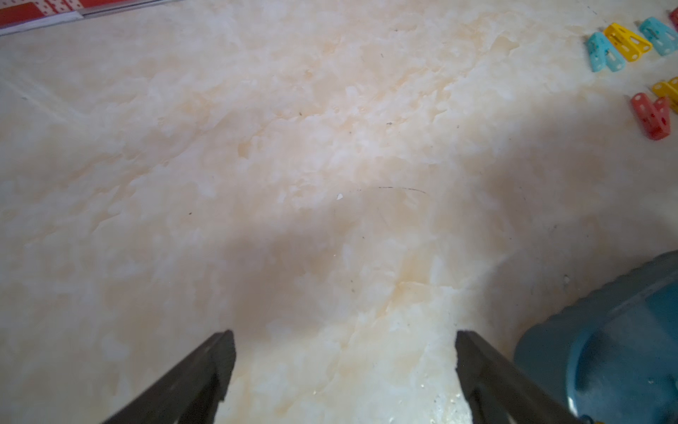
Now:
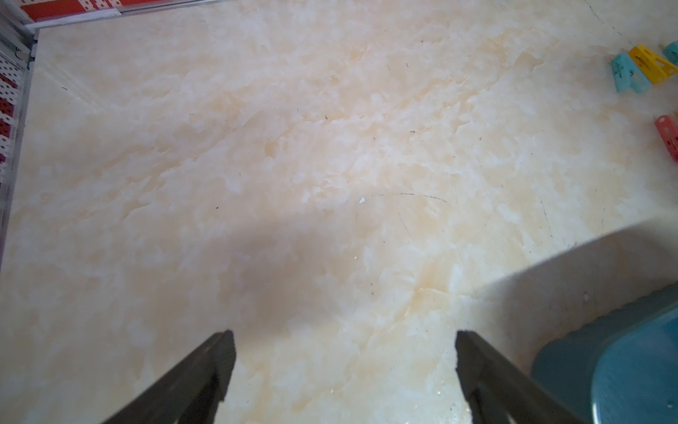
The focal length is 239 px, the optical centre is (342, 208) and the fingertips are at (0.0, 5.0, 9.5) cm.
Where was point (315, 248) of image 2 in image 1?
[293, 248]
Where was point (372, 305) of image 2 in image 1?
[352, 302]
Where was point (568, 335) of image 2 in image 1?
[549, 319]
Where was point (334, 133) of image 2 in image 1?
[309, 129]
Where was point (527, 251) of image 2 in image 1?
[507, 237]
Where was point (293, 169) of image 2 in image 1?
[268, 169]
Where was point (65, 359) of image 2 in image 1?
[37, 380]
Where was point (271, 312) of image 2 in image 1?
[251, 317]
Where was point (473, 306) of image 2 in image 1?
[454, 297]
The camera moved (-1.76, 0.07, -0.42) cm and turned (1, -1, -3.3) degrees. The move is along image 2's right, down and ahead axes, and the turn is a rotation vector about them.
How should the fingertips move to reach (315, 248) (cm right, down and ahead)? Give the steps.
In image 1: (293, 248)
Lens distortion: small
Corrected for the turn = (293, 248) rotated by (-1, 1, 3.3) degrees = (295, 249)
Parallax in x = 295 - 315 = -20 px
Pixels from centre = 295 - 342 = -47 px
Depth = (focal length * move right - pixels from centre * move ahead) / parallax = (239 * (-1.76) - (-47) * (-0.42)) / (-20) = (-420.64 - 19.74) / (-20) = -440.38 / (-20) = 22.0 cm
Right of the camera ≈ -2.4 cm
Down from the camera ≈ 3.4 cm
From the fingertips = (right, down, depth) - fingertips = (-2.4, 3.4, 22.0) - (0.0, 5.0, 9.5) = (-2.4, -1.6, 12.5) cm
Between the fingers? no
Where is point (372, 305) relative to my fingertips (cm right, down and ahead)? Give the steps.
In image 1: (352, 302)
Lens distortion: small
Corrected for the turn = (352, 302) rotated by (-1, 1, 3.3) degrees = (351, 307)
Parallax in x = 351 - 372 = -21 px
Pixels from centre = 351 - 342 = 9 px
Depth = (focal length * move right - pixels from centre * move ahead) / parallax = (239 * (-1.76) - 9 * (-0.42)) / (-21) = (-420.64 - (-3.78)) / (-21) = -416.86 / (-21) = 19.9 cm
Right of the camera ≈ 2.5 cm
Down from the camera ≈ 7.5 cm
From the fingertips = (right, down, depth) - fingertips = (2.5, 7.5, 19.9) - (0.0, 5.0, 9.5) = (2.5, 2.5, 10.4) cm
Between the fingers? no
